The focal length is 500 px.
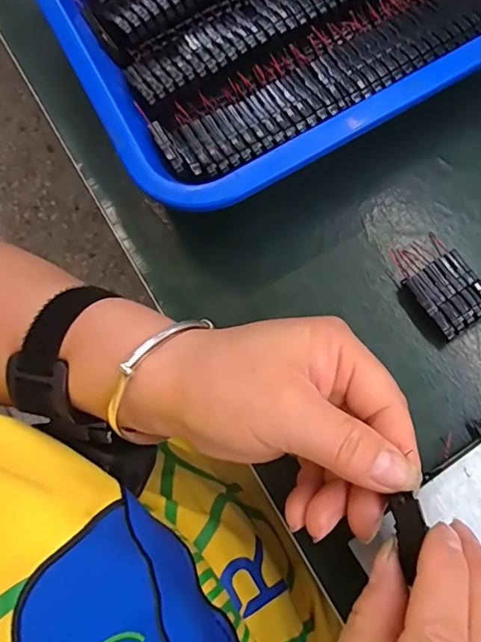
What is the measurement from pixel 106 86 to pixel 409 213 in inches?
6.99

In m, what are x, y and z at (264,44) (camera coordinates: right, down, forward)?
(0.017, -0.156, 0.278)

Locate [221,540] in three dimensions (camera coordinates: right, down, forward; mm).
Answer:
(-6, 119, 279)

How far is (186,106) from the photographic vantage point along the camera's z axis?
29.0 cm

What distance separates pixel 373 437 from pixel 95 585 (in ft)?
0.397

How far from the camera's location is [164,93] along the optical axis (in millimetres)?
284

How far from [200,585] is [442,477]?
124mm

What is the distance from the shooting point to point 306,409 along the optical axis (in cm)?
18.2

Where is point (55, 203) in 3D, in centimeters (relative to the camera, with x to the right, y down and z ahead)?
(-42.2, -28.8, 130.2)

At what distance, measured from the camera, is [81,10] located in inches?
12.54

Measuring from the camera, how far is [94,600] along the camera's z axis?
20.3 centimetres

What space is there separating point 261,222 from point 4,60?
1.470 meters

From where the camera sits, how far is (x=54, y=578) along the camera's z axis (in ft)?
0.650

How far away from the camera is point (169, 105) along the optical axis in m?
0.288

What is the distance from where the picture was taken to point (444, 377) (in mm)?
244

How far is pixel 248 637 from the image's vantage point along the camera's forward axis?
24.5cm
